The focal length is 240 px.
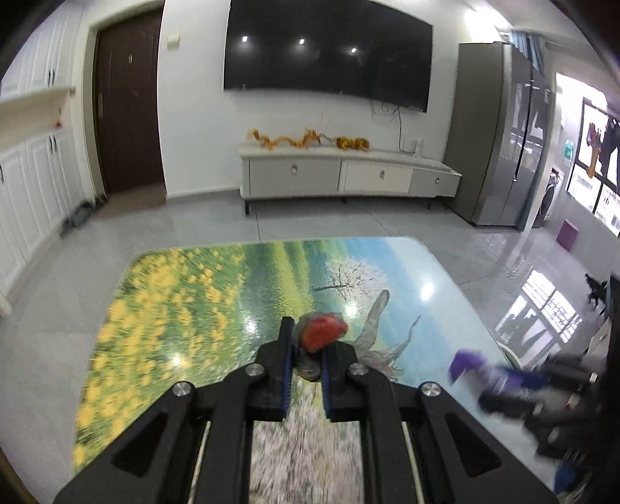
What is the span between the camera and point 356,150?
1546mm

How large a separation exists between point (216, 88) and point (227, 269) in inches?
58.58

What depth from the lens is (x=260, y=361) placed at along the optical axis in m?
0.085

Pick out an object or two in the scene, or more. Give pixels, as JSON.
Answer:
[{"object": "red-and-clear wrapper", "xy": [324, 333]}]

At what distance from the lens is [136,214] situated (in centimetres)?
149.7

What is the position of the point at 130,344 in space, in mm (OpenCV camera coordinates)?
(-235, 110, 239)

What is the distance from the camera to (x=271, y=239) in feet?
4.274

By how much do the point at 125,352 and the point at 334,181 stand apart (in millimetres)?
1507

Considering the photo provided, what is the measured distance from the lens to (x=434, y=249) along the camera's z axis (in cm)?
135.2

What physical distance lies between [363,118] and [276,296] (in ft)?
5.653

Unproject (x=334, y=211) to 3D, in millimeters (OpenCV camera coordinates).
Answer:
(198, -343, 1629)

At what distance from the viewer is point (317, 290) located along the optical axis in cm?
34.8

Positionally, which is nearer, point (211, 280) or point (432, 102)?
point (211, 280)

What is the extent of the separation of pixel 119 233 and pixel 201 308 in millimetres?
1565

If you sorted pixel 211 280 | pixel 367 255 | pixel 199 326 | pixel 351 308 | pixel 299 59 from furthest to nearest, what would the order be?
pixel 299 59
pixel 367 255
pixel 211 280
pixel 351 308
pixel 199 326

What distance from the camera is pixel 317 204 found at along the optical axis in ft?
5.622

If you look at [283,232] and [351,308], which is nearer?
[351,308]

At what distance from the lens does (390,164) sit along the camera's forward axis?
1.530 metres
